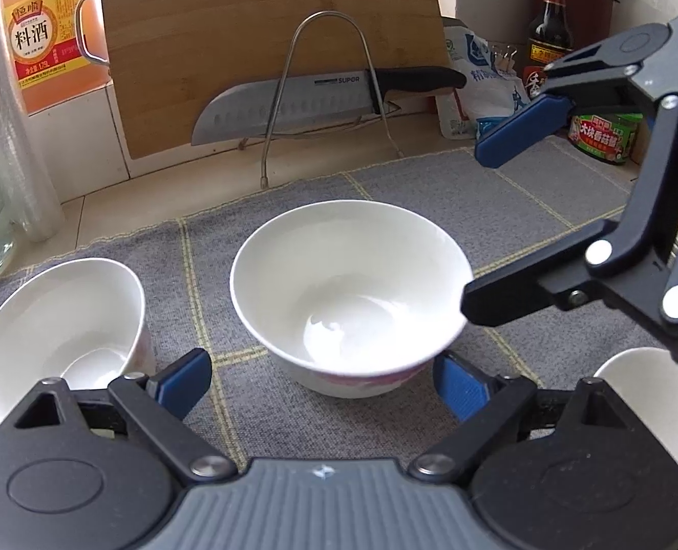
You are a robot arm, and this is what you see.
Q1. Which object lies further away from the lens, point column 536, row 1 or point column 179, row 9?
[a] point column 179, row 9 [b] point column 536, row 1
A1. [b]

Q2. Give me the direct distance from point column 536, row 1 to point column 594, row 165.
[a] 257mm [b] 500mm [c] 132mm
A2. [a]

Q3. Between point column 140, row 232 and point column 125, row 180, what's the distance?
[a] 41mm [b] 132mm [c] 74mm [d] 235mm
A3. [b]

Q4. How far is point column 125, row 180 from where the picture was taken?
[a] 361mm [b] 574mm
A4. [a]

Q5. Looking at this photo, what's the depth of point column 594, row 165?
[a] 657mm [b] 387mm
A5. [b]

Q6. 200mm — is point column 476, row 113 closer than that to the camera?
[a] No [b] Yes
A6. [a]

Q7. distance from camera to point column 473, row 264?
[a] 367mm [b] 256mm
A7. [b]

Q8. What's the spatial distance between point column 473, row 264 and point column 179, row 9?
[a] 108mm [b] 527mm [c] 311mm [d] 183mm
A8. [c]

